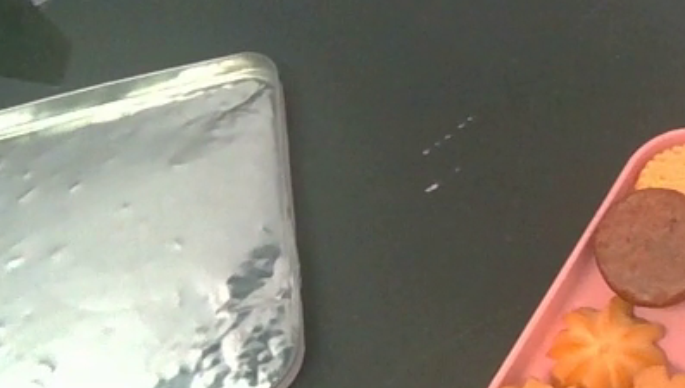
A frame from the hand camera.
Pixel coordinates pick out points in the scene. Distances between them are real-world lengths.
What's the spatial distance between pixel (330, 338) and pixel (257, 164)? No need to be exact.
=> Roughly 10 cm.
Tell me the distance from the viewpoint to pixel (540, 199). No need to be exact.
=> Roughly 31 cm.
which one is more distant pixel (133, 219) or pixel (330, 338)
=> Pixel (133, 219).
Any idea how far pixel (682, 78) is from pixel (173, 114)? No need to be exact.
=> Roughly 25 cm.
Give the depth of pixel (173, 114) relative to the camera. No need to be exact.
=> Roughly 39 cm.
camera to pixel (257, 164) distance pls
No need to be exact.
=> Roughly 36 cm.
Can you estimate how far pixel (492, 149) is from pixel (133, 219)? No need to be exact.
=> Roughly 16 cm.
